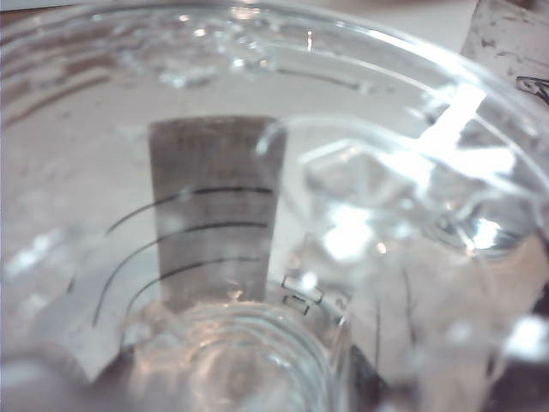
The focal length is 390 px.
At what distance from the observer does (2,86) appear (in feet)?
0.781

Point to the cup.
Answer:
(258, 215)
